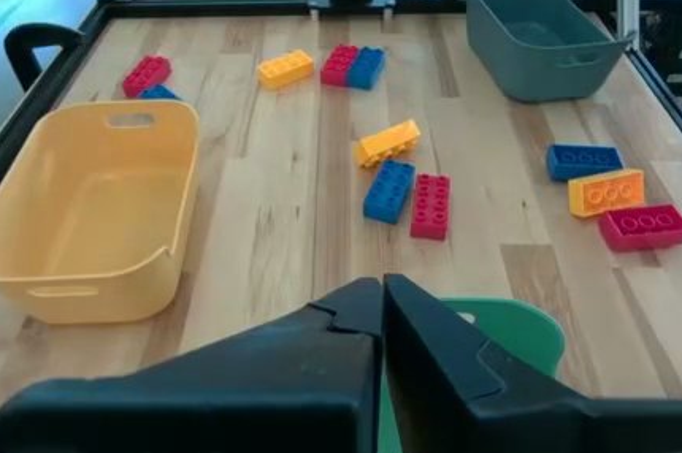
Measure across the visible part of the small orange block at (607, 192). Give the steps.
Real size ≈ 6.8 cm
Endpoints: (569, 199), (642, 186)
Apparent size = sqrt((642 - 569)^2 + (199 - 186)^2) = 74 px
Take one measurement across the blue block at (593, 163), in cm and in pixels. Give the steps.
Real size ≈ 7.3 cm
Endpoints: (546, 163), (622, 163)
Apparent size = 622 - 546 = 76 px
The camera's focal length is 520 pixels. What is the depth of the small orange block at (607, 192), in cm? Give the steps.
Distance from the camera = focal length * real size / apparent size = 520 * 6.8 / 74 = 47.8 cm
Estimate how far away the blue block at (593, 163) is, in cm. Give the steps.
Distance from the camera = focal length * real size / apparent size = 520 * 7.3 / 76 = 49.9 cm
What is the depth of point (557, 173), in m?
0.491
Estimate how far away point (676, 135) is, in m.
0.549
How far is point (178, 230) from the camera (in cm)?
39.3
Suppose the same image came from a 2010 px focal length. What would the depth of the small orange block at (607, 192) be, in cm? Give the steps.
Distance from the camera = focal length * real size / apparent size = 2010 * 6.8 / 74 = 184.7 cm
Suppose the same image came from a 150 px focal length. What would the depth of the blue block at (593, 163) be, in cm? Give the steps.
Distance from the camera = focal length * real size / apparent size = 150 * 7.3 / 76 = 14.4 cm
